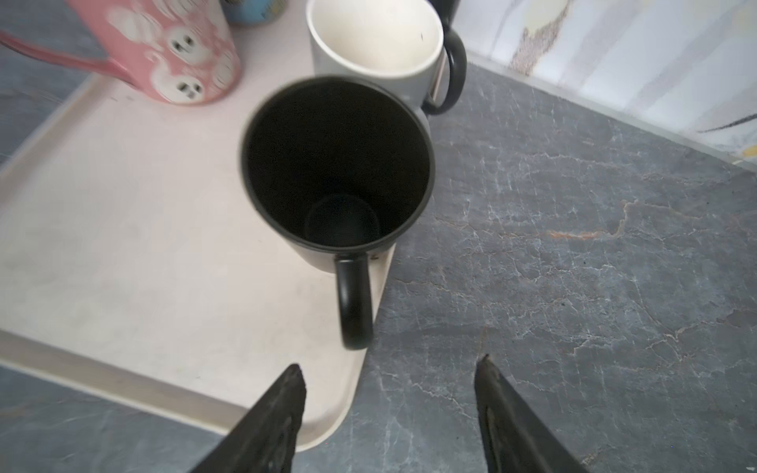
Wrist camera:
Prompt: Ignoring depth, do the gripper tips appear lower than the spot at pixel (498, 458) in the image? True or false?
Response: false

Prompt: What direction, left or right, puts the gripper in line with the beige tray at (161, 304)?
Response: left

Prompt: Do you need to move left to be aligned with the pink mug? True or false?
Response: true

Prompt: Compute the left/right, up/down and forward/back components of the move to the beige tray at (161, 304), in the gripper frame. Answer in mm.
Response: left 150 mm; down 36 mm; forward 78 mm

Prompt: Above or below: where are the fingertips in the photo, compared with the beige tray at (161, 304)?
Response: below

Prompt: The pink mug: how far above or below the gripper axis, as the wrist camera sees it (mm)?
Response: up 111 mm

